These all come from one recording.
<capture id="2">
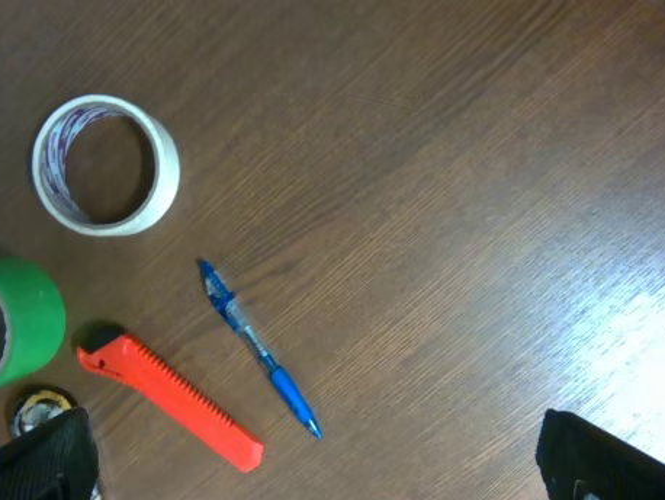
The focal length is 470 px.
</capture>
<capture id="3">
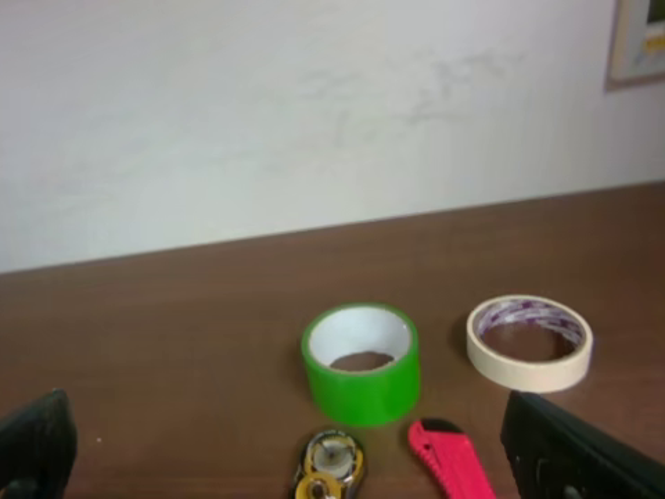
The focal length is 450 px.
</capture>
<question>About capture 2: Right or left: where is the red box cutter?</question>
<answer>Left</answer>
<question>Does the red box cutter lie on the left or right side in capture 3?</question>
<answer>Right</answer>
